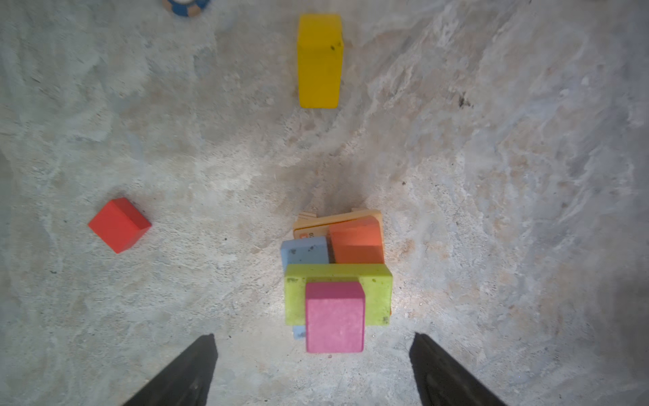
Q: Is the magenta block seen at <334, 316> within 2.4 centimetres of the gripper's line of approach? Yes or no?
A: yes
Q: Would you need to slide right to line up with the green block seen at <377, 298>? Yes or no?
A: yes
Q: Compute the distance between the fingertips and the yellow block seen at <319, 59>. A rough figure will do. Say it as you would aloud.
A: sixteen centimetres
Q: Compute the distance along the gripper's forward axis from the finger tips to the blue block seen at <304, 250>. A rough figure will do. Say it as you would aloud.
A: five centimetres
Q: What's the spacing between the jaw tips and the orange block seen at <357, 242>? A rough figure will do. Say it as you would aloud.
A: six centimetres
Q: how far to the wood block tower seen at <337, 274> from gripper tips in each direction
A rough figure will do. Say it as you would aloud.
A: one centimetre right, zero centimetres up, four centimetres forward
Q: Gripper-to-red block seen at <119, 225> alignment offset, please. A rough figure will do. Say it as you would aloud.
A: fifteen centimetres left, zero centimetres up
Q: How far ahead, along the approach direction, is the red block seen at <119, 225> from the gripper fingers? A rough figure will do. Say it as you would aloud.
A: ten centimetres
